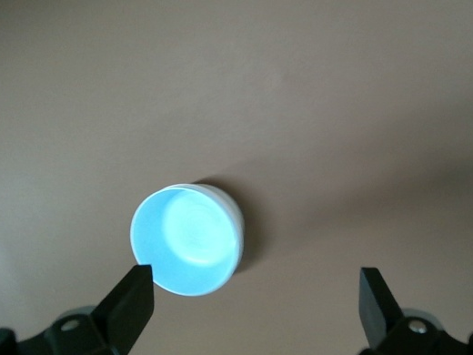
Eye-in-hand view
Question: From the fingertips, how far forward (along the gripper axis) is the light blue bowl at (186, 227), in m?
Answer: The forward offset of the light blue bowl at (186, 227) from the gripper's fingertips along the gripper's pointing direction is 0.243 m.

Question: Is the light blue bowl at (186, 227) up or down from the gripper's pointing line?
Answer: In the gripper's frame, pointing straight at the light blue bowl at (186, 227) requires the gripper to move down.

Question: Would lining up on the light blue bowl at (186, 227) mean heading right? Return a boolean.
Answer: False

